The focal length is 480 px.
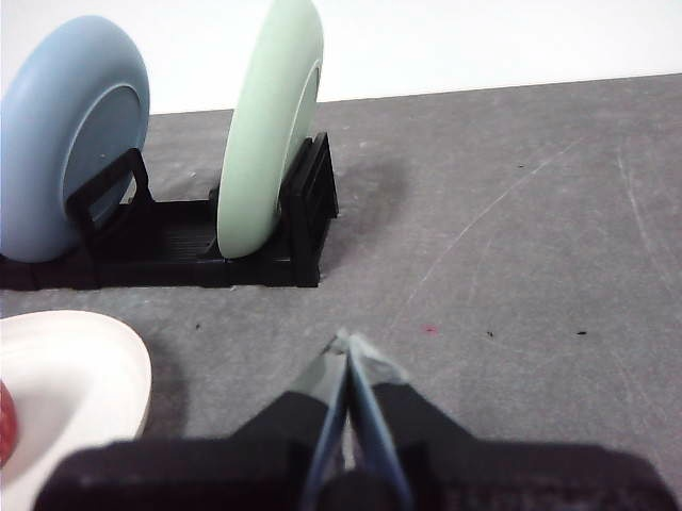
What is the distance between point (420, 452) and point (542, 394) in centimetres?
22.1

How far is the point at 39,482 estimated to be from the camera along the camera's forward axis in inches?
9.59

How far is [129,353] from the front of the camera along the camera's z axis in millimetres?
294

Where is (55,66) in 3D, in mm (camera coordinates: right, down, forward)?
(-180, -115, 295)

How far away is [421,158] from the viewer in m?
0.534

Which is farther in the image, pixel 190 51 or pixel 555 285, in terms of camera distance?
pixel 190 51

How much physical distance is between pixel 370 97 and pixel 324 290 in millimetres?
485

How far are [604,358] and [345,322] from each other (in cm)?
15.5

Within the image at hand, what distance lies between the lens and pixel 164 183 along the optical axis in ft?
1.824

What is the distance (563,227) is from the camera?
38.6cm

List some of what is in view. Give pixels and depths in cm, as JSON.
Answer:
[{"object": "apple", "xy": [5, 424], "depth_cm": 25.1}]

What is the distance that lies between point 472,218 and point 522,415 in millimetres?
202

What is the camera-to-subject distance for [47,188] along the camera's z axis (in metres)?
0.321

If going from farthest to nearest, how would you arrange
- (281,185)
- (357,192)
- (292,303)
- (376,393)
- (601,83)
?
(601,83) → (357,192) → (292,303) → (281,185) → (376,393)

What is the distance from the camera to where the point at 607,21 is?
0.652 meters

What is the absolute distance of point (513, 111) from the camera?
0.622 m

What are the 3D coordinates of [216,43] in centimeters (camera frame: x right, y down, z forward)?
(-20.3, -32.3, 73.7)

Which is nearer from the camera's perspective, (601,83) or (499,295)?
(499,295)
